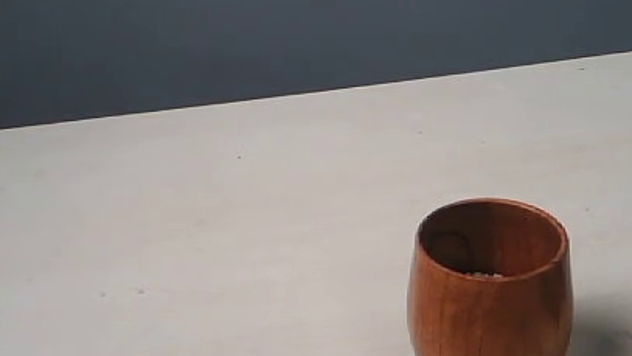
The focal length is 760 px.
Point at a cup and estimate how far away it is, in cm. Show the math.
Pixel: (489, 280)
Edges: (409, 301), (572, 301)
Apparent span = 572 - 409 = 163 px
Physical span ≈ 7.1 cm
Depth = focal length * physical span / apparent span = 760 * 7.1 / 163 = 33.1 cm
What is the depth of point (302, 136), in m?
0.629
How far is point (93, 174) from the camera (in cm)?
59.2
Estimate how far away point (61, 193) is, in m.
0.568
